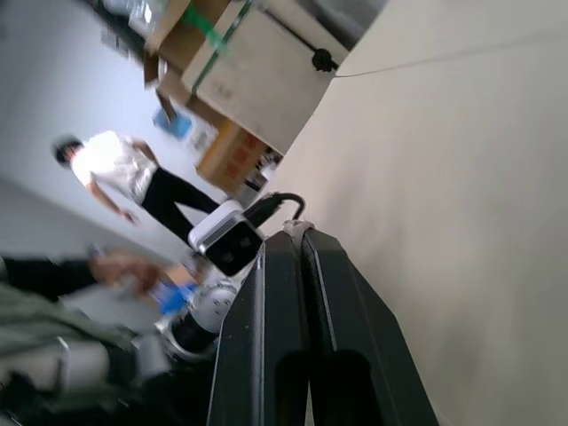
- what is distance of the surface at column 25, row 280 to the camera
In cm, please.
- Around 86.6cm.
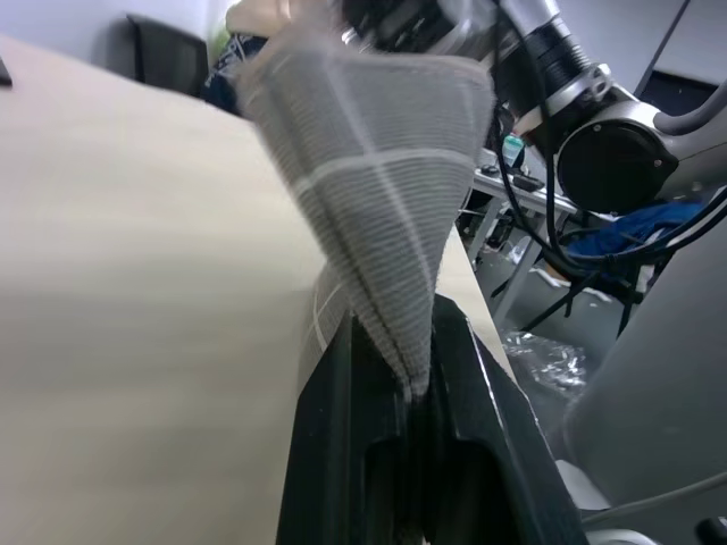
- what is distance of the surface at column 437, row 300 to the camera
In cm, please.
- Around 7.9cm.
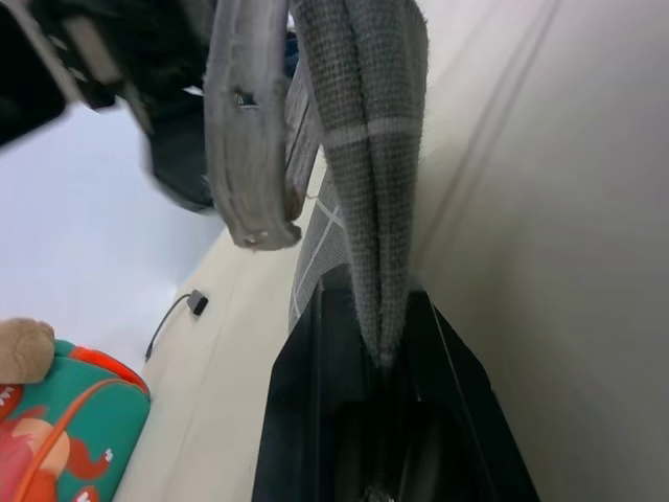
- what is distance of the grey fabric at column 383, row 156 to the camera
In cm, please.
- Around 5.7cm.
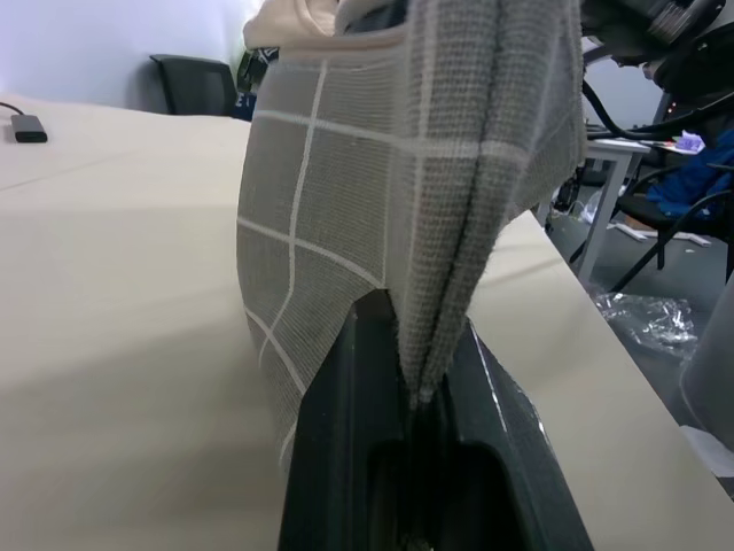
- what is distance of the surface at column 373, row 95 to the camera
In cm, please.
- Around 11.8cm.
